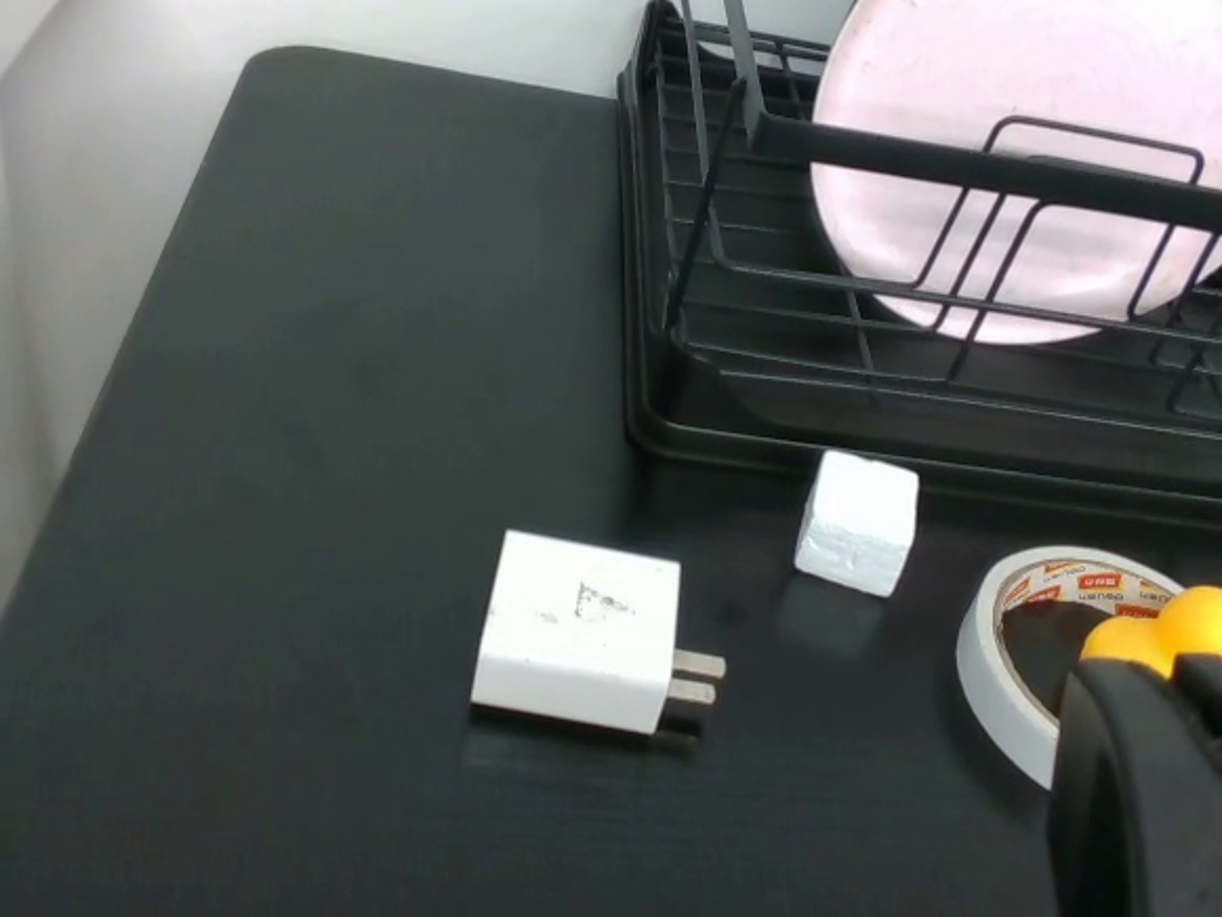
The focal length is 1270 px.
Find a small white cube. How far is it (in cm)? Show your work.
Location: (857, 522)
Edges: (841, 586), (877, 461)
Size in the image = √((877 − 841)² + (586 − 461)²) = 130 px
Physical size ≈ 4.4 cm
Distance from the camera = focal length × physical size / size in the image = 1270 × 4.4 / 130 = 43.0 cm
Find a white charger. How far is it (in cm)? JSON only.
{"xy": [583, 634], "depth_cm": 35.8}
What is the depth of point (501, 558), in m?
0.372
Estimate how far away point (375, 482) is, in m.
0.421
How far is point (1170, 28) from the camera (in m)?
0.491
